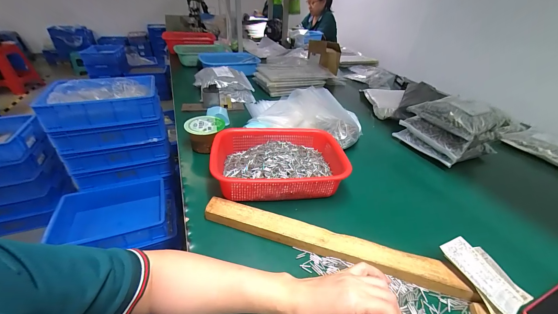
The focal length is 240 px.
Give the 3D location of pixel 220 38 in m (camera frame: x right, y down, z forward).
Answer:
(-0.428, -0.872, 1.755)

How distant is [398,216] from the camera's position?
48.0 cm

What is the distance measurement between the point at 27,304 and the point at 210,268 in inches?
6.82

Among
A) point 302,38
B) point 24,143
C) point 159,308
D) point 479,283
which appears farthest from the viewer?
point 302,38

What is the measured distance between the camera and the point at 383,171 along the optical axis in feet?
1.985

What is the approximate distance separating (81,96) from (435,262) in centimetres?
136.7

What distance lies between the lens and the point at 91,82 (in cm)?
108.4

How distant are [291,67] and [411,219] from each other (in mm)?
823

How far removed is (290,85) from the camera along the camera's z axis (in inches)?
39.86

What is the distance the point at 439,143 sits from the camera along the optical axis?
0.629 metres

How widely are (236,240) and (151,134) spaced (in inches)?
33.15

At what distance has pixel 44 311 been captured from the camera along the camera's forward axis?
0.182 meters

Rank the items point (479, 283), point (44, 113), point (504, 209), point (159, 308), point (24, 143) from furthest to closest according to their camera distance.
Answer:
point (24, 143) > point (44, 113) > point (504, 209) > point (479, 283) > point (159, 308)

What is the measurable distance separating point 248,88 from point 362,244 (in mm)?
718

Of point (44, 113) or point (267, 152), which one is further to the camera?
point (44, 113)

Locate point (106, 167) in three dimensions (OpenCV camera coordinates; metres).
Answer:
(-0.763, 0.048, 1.058)

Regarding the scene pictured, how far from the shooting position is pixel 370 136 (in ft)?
2.560

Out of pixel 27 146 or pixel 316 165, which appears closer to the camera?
pixel 316 165

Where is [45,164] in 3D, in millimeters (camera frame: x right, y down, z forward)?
(-1217, 39, 1246)

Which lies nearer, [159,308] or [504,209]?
[159,308]

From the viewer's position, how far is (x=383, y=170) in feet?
1.996

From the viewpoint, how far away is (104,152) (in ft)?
3.318

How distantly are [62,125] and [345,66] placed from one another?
141.7cm
